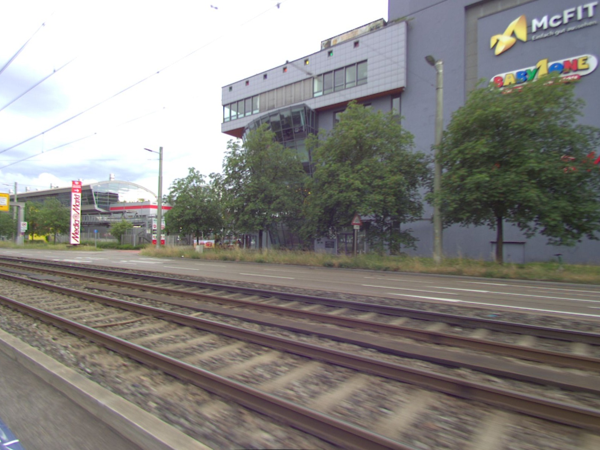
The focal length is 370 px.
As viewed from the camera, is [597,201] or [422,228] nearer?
[597,201]

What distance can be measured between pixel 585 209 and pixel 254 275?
48.7ft

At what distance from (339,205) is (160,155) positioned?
25.1 metres

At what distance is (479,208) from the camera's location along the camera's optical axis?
17.4m

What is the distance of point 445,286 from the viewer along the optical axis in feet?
43.8

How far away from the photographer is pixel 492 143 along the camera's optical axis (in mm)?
17916

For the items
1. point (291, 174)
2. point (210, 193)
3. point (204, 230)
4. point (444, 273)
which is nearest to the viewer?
point (444, 273)

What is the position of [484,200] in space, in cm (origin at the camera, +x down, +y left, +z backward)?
(-108, -825, -1729)

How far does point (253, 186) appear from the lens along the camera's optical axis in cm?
2767

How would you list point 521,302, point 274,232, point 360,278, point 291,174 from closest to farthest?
point 521,302, point 360,278, point 274,232, point 291,174

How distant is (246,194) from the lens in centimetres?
2726

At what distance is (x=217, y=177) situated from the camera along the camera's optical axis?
31.0 meters

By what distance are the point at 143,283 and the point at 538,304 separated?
11507 millimetres

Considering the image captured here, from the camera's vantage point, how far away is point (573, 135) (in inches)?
696

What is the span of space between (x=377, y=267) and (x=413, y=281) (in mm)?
4612

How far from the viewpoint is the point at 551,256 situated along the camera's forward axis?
28.2 meters

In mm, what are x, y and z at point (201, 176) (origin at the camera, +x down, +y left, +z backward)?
(-4529, 9588, -35748)

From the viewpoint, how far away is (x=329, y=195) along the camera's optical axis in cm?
2313

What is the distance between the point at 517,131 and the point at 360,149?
9.13 m

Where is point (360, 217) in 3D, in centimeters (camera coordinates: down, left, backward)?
(-42, -351, -2205)

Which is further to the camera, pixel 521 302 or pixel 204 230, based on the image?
pixel 204 230

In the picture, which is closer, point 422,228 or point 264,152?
point 264,152

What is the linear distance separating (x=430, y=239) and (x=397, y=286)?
21.7 m
